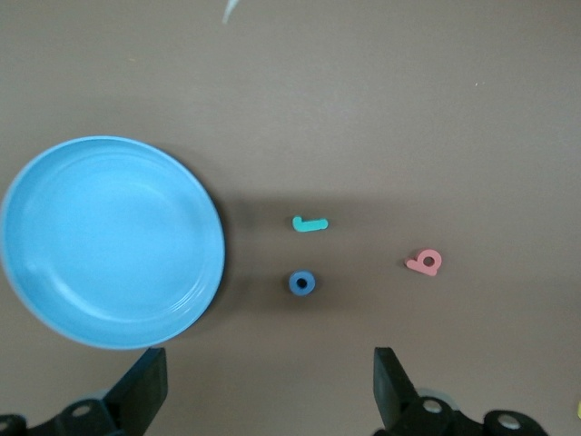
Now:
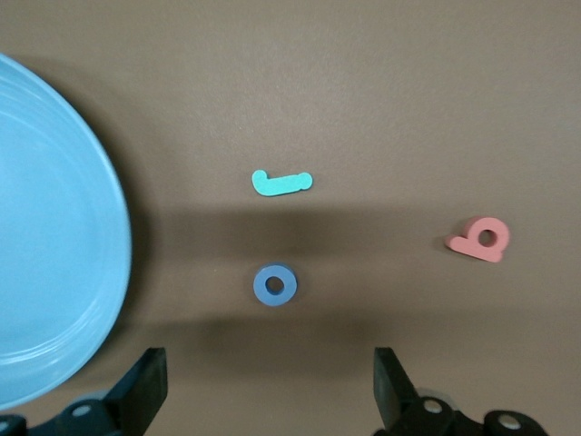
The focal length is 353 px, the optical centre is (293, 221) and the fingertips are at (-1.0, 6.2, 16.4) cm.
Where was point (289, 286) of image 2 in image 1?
[310, 284]
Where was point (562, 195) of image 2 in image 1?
[474, 237]
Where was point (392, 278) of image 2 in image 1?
[371, 282]
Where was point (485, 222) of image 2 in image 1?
[428, 252]
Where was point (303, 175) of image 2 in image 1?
[323, 220]
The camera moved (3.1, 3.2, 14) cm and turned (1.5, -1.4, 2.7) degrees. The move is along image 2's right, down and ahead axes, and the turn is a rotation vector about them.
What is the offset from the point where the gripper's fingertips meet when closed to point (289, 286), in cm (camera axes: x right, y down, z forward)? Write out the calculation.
In image 1: (310, 284)
Lens distortion: small
Without the rotation = (310, 284) rotated by (-1.5, 1.4, -2.7) degrees = (322, 293)
Parallax in x = 322 − 289 = 33 px
Pixels from centre = 322 − 293 = 29 px
Depth = (focal length × move right − pixels from centre × move ahead) ÷ parallax = (353 × 3.1 − 29 × 14) ÷ 33 = (1094.3 − 406) ÷ 33 = 688.3 ÷ 33 = 20.9 cm
Right of the camera = (x − centre x) × depth ÷ focal length = (289 − 293) × 20.9 ÷ 353 = -0.2 cm
Down from the camera = (y − centre y) × depth ÷ focal length = (286 − 221) × 20.9 ÷ 353 = 3.8 cm
Offset = (right, down, depth) − fingertips = (-0.2, 3.8, 20.9) − (-1.0, 6.2, 16.4) = (0.8, -2.4, 4.5) cm
If I closed now, would that point be between the fingertips? no
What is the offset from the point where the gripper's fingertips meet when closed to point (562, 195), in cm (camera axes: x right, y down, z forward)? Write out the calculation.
In image 1: (474, 237)
Lens distortion: small
Without the rotation = (474, 237) rotated by (-1.5, 1.4, -2.7) degrees = (486, 238)
Parallax in x = 486 − 562 = -76 px
Pixels from centre = 486 − 293 = 193 px
Depth = (focal length × move right − pixels from centre × move ahead) ÷ parallax = (353 × 3.1 − 193 × 14) ÷ (-76) = (1094.3 − 2702) ÷ (-76) = -1607.7 ÷ (-76) = 21.2 cm
Right of the camera ≈ 16.4 cm
Down from the camera ≈ -1.6 cm
Offset = (right, down, depth) − fingertips = (16.4, -1.6, 21.2) − (-1.0, 6.2, 16.4) = (17.4, -7.8, 4.8) cm
If I closed now, would that point be between the fingertips? no
